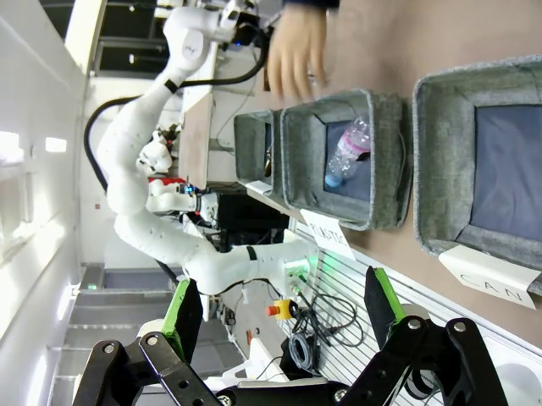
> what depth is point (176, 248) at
2.7 feet
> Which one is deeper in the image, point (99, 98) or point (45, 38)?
point (99, 98)
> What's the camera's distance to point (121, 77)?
14.4 feet
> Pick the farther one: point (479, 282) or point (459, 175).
point (459, 175)
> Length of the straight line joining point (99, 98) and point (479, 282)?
17.8 feet
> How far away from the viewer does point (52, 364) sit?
7.9 feet
